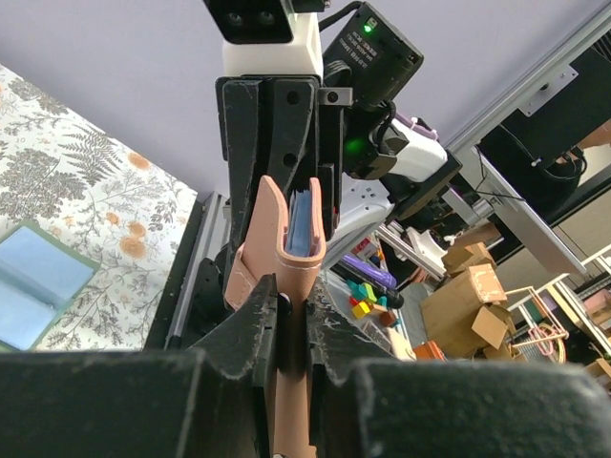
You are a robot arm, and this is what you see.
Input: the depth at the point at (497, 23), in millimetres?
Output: 689 millimetres.
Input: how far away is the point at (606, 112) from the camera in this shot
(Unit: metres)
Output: 0.801 metres.
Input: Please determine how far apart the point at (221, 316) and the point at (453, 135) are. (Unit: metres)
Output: 0.557 metres.
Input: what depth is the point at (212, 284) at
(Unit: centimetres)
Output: 61.2 centimetres.
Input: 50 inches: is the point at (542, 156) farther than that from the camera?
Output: No.
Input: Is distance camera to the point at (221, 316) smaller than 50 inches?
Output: Yes.
